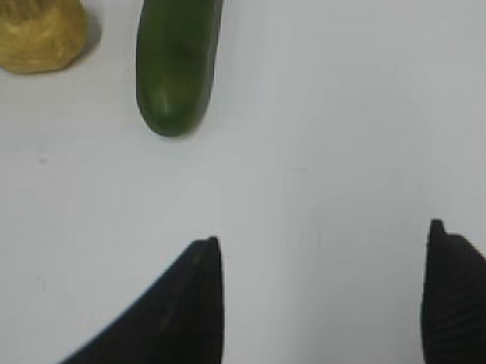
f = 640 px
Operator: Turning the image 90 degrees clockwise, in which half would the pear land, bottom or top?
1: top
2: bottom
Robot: 1
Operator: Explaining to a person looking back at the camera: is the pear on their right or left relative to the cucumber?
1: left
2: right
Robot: 2
